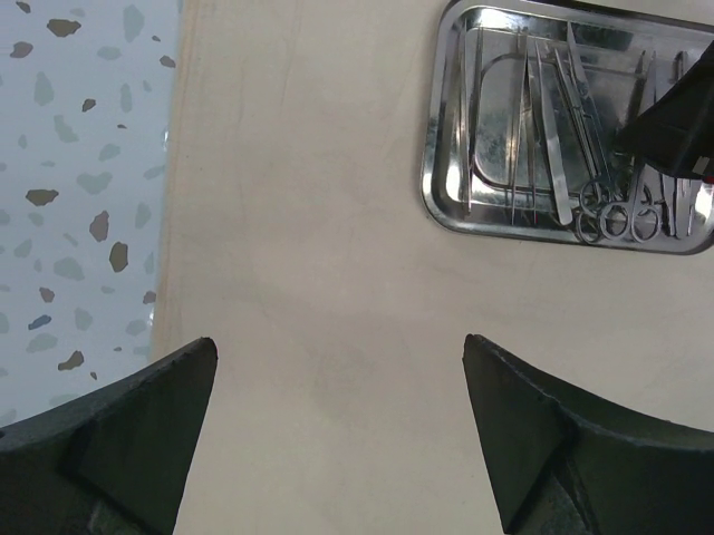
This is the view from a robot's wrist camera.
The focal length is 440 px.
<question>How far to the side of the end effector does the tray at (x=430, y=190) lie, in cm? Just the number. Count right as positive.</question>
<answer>5.6</answer>
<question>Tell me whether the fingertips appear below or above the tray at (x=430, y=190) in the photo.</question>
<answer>below</answer>
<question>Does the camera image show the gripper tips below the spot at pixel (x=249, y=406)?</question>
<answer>no</answer>
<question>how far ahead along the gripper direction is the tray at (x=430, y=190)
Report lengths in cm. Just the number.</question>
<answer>16.7</answer>
